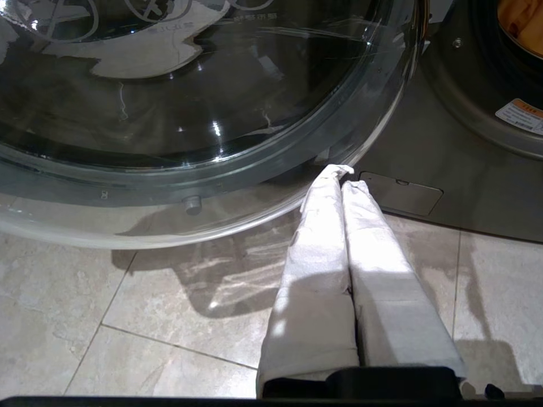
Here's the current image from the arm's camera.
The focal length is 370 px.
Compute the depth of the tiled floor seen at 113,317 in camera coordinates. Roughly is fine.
73cm

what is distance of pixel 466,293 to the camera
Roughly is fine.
69cm

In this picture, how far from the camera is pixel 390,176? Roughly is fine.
66cm

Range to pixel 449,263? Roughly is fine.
72cm

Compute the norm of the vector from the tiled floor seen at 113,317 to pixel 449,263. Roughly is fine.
68cm

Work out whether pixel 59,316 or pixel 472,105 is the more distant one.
pixel 59,316

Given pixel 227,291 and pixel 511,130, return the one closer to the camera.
pixel 511,130

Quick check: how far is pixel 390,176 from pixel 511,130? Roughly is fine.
21cm

